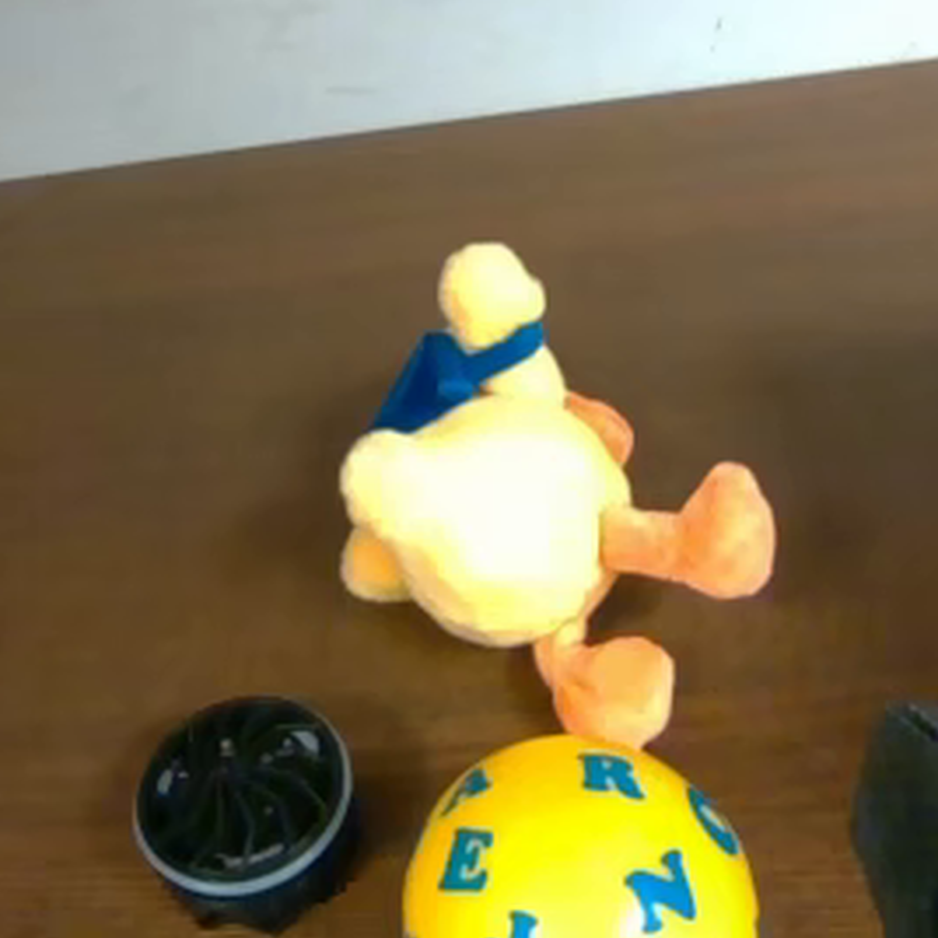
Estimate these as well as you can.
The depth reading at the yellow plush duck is 11.3 inches.
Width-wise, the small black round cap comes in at 2.0 inches.
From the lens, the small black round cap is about 10.2 inches away.
